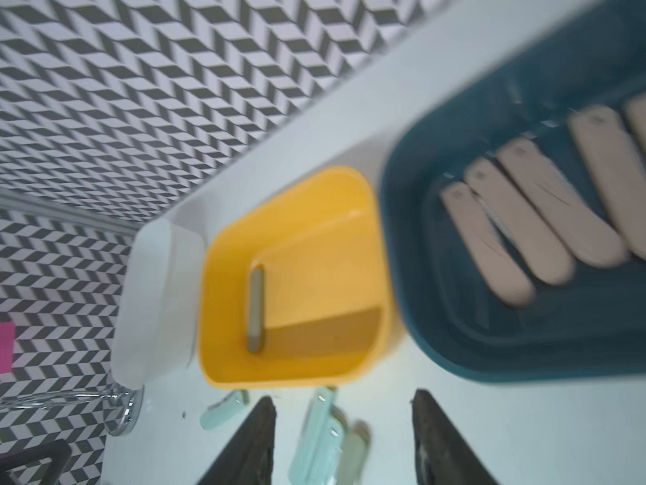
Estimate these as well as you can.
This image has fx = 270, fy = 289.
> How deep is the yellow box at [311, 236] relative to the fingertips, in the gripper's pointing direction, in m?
0.225 meters.
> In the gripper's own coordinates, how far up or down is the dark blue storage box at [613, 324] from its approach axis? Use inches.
Down: 0.8 inches.
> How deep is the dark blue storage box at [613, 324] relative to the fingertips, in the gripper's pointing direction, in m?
0.063 meters.
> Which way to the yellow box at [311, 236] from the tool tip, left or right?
Left.
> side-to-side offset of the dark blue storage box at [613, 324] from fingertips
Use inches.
Right: 6.7 inches.
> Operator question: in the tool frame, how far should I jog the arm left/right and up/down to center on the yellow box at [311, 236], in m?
Left: 0.010 meters and down: 0.042 meters.
